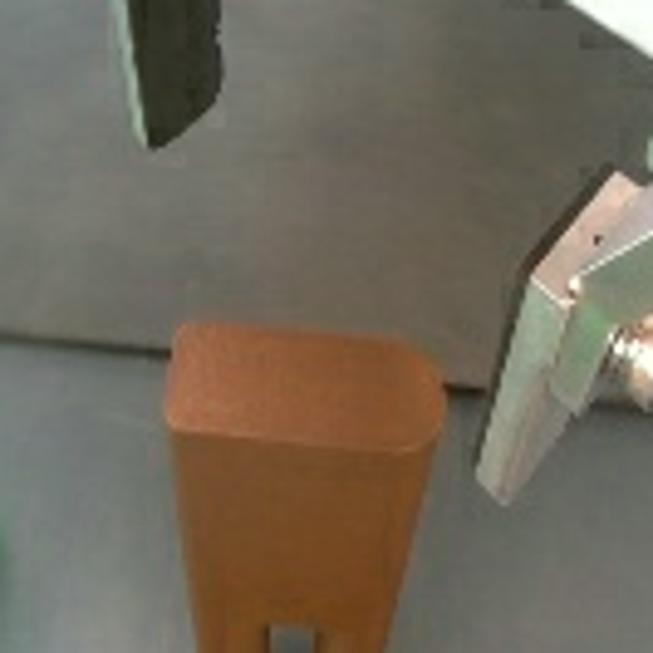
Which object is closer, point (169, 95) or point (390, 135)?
point (169, 95)

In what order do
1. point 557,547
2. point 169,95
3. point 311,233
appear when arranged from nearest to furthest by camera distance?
1. point 169,95
2. point 557,547
3. point 311,233

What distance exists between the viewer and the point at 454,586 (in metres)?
0.315

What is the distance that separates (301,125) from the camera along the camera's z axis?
1.123ft

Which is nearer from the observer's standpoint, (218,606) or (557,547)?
(218,606)

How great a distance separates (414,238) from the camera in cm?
34.8

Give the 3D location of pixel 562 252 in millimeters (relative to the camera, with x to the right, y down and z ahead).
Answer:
(33, -8, 110)

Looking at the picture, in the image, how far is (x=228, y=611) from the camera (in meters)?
0.219

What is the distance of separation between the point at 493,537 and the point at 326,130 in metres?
0.151

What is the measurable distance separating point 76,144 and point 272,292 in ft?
0.331

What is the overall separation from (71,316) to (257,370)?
20.6 centimetres

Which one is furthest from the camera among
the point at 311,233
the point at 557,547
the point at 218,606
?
the point at 311,233

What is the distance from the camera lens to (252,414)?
16.8 cm

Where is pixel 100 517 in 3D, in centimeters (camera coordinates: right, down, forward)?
(-9.6, 6.1, 31.8)

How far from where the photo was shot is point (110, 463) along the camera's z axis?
1.089 feet

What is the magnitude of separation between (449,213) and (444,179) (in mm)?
12

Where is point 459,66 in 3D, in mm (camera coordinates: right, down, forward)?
(57, -83, 339)

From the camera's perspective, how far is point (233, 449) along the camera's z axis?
16.9 centimetres

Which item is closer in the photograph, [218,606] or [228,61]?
[218,606]

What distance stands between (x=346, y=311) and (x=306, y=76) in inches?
3.13

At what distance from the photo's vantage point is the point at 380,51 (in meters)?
0.338

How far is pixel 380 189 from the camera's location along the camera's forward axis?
34.5 cm

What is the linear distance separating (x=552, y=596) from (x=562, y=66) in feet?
0.553
